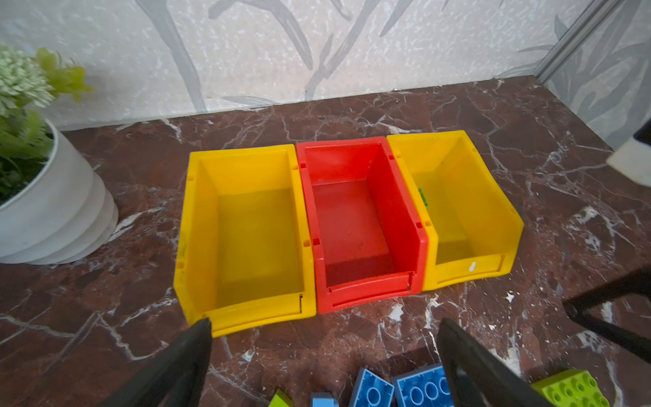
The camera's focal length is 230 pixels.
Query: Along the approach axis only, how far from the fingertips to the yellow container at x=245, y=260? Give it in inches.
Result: Measured along the approach axis, the fingertips are short of the yellow container at x=245, y=260 by 6.5 in.
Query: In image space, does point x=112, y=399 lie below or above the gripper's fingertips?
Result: Point x=112, y=399 appears below the gripper's fingertips in the image.
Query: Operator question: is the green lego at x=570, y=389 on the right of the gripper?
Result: yes
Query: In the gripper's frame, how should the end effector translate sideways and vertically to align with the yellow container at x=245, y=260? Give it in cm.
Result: The alignment correction needed for the yellow container at x=245, y=260 in the gripper frame is 9.6 cm to the left and 10.0 cm down.
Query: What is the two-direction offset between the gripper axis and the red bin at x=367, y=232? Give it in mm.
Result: The sideways and vertical offset from the gripper's axis to the red bin at x=367, y=232 is 63 mm to the right and 89 mm down.
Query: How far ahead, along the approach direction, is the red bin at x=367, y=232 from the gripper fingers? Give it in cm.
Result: The remaining forward travel before the fingers are even with the red bin at x=367, y=232 is 20.5 cm.
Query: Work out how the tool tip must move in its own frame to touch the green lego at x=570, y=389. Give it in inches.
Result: The hand-frame displacement from the fingertips to the green lego at x=570, y=389 is 10.3 in to the right, 7.2 in down and 2.7 in forward.
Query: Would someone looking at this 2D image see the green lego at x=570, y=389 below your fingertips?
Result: Yes.
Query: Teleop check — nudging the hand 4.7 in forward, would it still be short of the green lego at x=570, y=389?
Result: no
